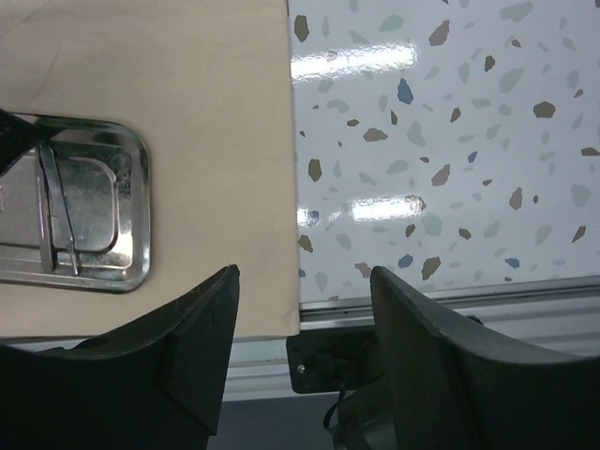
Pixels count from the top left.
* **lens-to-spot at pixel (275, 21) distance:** 0.305m
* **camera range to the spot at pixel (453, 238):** 0.354m
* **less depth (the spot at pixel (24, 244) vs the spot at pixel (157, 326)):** the spot at pixel (157, 326)
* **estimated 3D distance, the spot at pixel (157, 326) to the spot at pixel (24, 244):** 0.369m
